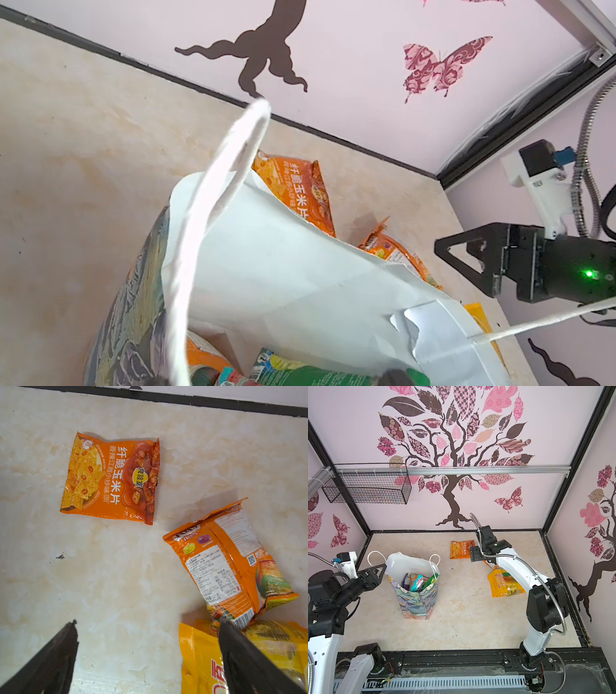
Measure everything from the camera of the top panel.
[INFO] point (123, 35) observed depth: 573mm
[INFO] est. distance point (186, 127) to point (176, 381): 508mm
[INFO] foreground pick, point (186, 127) vs point (393, 30): point (186, 127)
[INFO] point (481, 92) z-depth: 903mm
